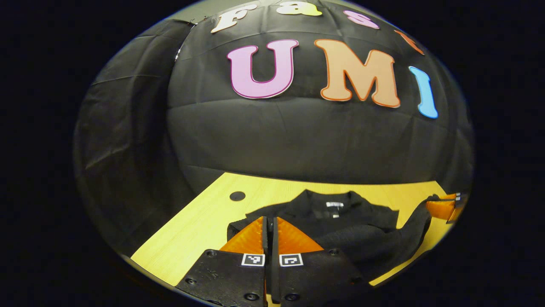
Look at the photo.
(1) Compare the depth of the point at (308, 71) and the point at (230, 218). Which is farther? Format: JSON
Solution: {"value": "point at (308, 71)"}
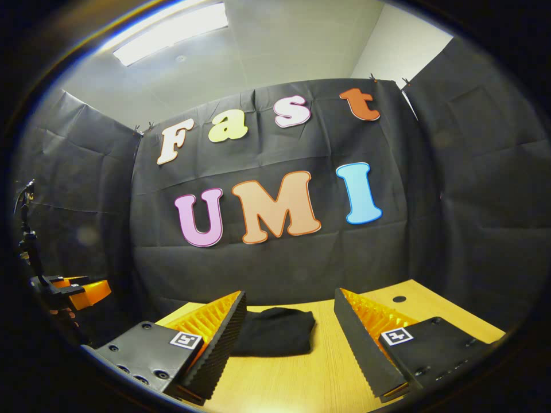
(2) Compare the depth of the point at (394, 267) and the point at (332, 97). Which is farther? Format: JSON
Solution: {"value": "point at (332, 97)"}
